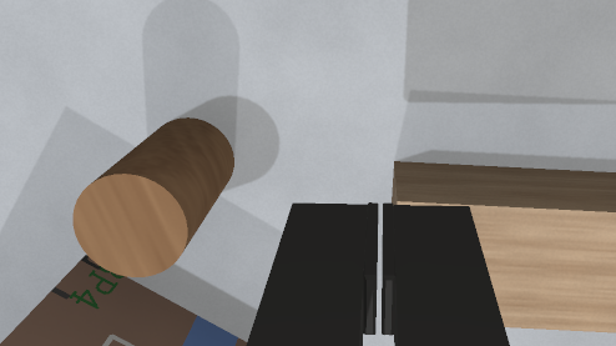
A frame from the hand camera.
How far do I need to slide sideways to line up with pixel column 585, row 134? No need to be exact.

Roughly 6 centimeters right for pixel column 585, row 134.

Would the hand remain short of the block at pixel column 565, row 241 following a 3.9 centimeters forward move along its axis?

Yes

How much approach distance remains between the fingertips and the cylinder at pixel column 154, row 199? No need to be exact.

Still 4 centimeters.

